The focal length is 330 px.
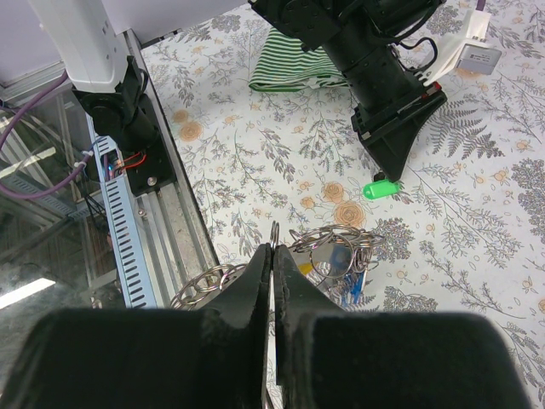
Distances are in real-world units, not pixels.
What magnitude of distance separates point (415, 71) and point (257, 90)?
0.269 metres

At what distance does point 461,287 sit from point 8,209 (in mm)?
673

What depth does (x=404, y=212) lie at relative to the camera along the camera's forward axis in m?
0.428

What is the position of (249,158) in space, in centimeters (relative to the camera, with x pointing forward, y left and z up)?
(50.1, 3.8, 7.4)

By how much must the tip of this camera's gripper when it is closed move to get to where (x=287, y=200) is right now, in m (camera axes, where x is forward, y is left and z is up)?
(0.313, -0.017, 0.029)

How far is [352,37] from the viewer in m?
0.314

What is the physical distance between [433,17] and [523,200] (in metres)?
0.357

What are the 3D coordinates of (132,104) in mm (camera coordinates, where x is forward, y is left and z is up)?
(444, 192, 139)

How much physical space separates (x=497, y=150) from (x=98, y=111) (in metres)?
0.527

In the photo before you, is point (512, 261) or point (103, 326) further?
point (512, 261)

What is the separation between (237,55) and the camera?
1.976 feet

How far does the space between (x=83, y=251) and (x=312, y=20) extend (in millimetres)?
431

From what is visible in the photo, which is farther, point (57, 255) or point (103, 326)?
point (57, 255)

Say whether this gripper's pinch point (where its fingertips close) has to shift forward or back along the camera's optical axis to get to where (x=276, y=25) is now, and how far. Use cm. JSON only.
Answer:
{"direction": "forward", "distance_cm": 15.4}

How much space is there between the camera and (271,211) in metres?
0.459

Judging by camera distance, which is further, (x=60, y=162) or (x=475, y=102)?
(x=60, y=162)

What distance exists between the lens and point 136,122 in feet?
1.575

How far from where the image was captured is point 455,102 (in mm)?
487

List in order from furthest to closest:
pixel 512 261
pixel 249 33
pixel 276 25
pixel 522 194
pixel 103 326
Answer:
pixel 249 33 > pixel 522 194 > pixel 512 261 > pixel 276 25 > pixel 103 326

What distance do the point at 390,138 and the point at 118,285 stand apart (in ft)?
1.307

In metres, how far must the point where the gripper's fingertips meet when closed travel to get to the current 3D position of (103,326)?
0.117

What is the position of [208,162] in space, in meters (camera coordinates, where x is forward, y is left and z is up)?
(0.511, 0.103, 0.071)

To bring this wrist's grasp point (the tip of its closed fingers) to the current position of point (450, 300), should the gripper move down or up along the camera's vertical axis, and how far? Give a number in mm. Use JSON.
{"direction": "down", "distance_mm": 86}

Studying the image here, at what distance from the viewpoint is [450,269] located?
1.279 ft

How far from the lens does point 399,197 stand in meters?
0.438

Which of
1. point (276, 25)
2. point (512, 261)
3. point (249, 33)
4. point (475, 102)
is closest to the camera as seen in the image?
point (276, 25)

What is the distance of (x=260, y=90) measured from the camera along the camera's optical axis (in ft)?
1.817
